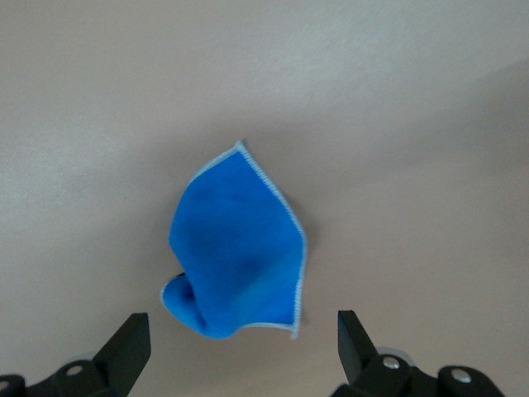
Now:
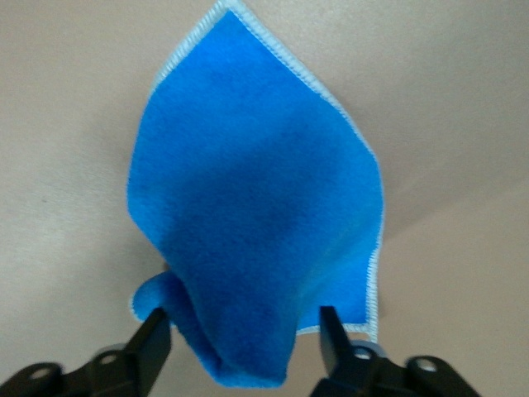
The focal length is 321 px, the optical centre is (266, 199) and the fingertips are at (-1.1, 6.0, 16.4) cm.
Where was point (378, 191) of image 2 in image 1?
[300, 250]
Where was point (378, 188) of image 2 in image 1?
[300, 249]
